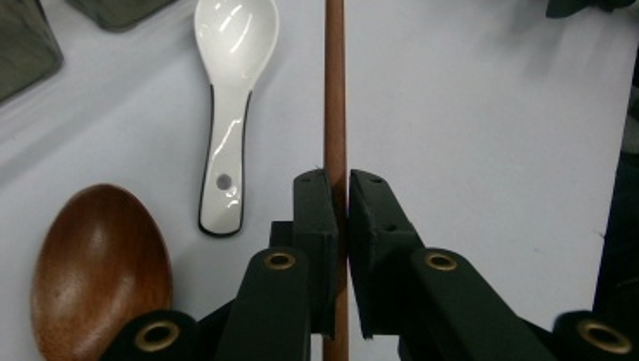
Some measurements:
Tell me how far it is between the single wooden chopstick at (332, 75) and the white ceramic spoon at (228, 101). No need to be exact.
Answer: They're about 6 cm apart.
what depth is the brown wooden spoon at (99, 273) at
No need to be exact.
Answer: About 12 cm from the camera.
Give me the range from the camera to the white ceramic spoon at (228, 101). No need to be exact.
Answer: I'd estimate 16 cm.
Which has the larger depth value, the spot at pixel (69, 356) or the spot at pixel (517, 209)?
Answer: The spot at pixel (517, 209) is the more distant one.
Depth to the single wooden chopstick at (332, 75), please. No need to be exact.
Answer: Somewhere near 12 cm.
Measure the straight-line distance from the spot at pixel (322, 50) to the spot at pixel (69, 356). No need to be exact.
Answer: Approximately 18 cm.
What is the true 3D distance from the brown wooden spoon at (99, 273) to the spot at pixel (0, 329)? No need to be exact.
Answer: Roughly 4 cm in a straight line.
